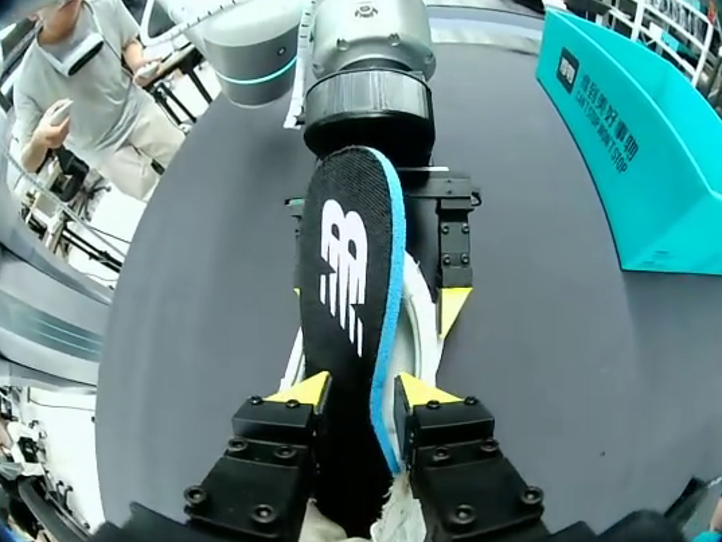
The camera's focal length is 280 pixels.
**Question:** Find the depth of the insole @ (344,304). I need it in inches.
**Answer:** 4.2 in

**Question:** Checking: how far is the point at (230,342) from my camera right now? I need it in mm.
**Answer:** 245 mm

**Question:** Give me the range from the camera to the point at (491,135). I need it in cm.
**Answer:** 28.5 cm

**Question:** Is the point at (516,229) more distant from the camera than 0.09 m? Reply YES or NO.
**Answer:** YES

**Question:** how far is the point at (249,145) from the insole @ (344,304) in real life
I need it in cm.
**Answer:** 36.1 cm

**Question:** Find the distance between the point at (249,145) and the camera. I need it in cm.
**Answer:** 36.4 cm

